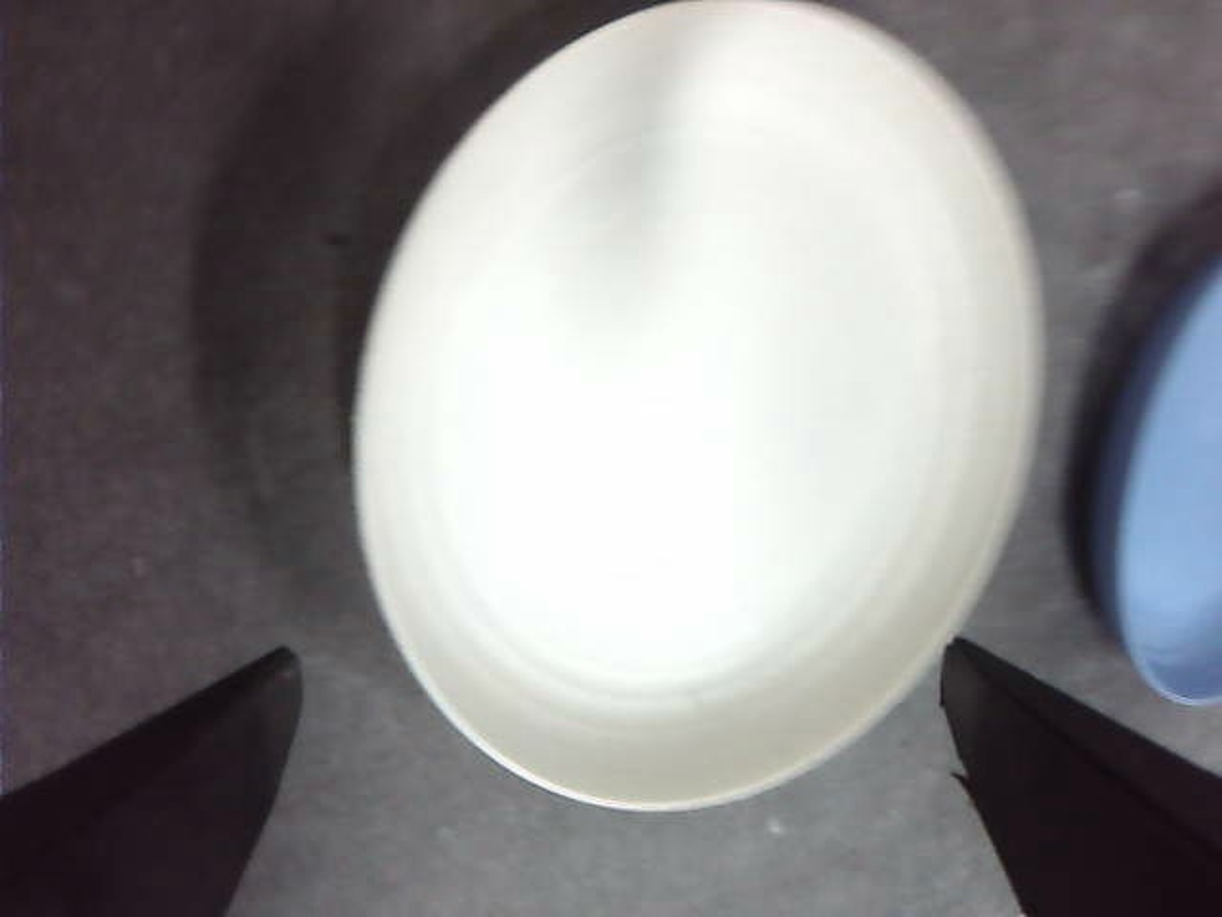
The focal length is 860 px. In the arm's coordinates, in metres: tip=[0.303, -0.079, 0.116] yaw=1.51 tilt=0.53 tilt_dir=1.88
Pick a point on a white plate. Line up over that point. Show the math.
White plate: pixel (699, 400)
Going straight down, the gripper lands at: (446, 530)
Gap right in the picture ≈ 0.077 m
Gap up in the picture ≈ 0.025 m
Picture right, in the arm's axes = (cos(yaw), sin(yaw)) = (cos(1.51), sin(1.51)) = (0.061, 0.998)
Picture up, in the arm's axes = (-sin(yaw), cos(yaw)) = (-0.998, 0.061)
Move = gap right · picture right + gap up · picture up = 0.077 · (0.061, 0.998) + 0.025 · (-0.998, 0.061) = (-0.020, 0.078) m
Goal = tip + move = (0.303, -0.079) + (-0.020, 0.078) = (0.283, -0.001) m
Distance to move = √((-0.020)² + 0.078²) = 0.081 m
Already lined up (within 0.02 m)? 0.081 ≥ 0.02, so no
